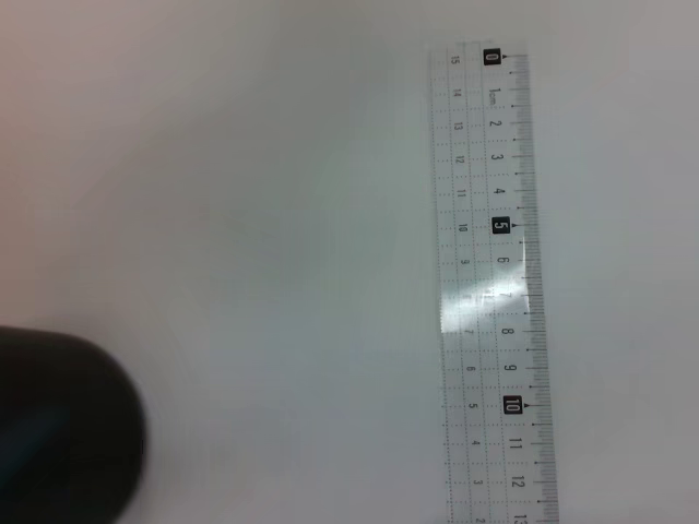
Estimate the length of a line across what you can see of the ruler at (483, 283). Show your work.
True size ≈ 3.6 cm
Edge pixels: (439, 286), (541, 281)
Size in pixels = √((541 − 439)² + (286 − 281)²) = 102 px
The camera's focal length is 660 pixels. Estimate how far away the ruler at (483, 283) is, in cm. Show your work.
Distance from the camera = focal length × true size / size in pixels = 660 × 3.6 / 102 = 23.3 cm
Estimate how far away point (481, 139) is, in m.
0.250
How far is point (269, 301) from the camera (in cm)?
24.9
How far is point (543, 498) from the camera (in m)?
0.224
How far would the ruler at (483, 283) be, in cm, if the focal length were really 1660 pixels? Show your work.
Distance from the camera = focal length × true size / size in pixels = 1660 × 3.6 / 102 = 58.6 cm
